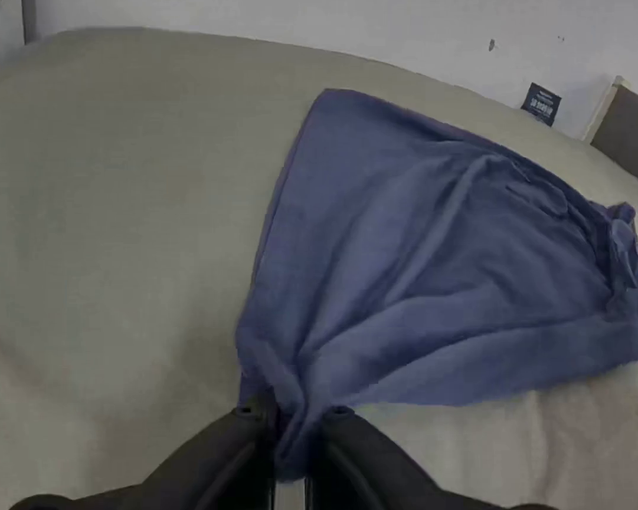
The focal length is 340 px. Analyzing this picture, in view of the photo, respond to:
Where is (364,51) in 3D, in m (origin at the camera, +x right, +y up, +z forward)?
(0.152, 0.638, 0.925)

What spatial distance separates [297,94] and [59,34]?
35.07 inches

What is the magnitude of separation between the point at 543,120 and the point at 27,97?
1.558 m

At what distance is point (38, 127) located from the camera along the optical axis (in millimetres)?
284

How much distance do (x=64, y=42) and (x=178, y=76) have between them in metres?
0.542

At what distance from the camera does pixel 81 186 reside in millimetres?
233

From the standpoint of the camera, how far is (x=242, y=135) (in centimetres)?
34.4

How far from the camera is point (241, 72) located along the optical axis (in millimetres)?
532

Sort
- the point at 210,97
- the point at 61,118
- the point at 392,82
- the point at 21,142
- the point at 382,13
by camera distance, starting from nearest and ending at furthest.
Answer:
1. the point at 21,142
2. the point at 61,118
3. the point at 210,97
4. the point at 392,82
5. the point at 382,13

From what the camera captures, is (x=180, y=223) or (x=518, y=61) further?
(x=518, y=61)

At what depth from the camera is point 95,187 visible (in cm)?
23.6

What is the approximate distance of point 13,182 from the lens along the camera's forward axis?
0.215 metres

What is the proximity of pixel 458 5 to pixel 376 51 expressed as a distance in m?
0.323

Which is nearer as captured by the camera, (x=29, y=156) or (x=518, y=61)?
(x=29, y=156)

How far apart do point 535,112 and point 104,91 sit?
1.375m

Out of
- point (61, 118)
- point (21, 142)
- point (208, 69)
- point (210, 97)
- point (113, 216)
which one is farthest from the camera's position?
point (208, 69)

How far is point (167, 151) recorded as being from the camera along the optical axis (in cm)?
29.3

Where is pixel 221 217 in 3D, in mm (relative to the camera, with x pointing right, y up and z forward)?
(-74, 28, 246)

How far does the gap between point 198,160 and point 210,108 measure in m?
0.135

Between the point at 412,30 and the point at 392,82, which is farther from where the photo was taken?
the point at 412,30

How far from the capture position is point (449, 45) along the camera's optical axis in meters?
0.907

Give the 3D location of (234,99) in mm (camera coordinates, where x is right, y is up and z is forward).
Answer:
(-114, 214, 419)

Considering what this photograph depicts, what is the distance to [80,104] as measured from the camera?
0.340m
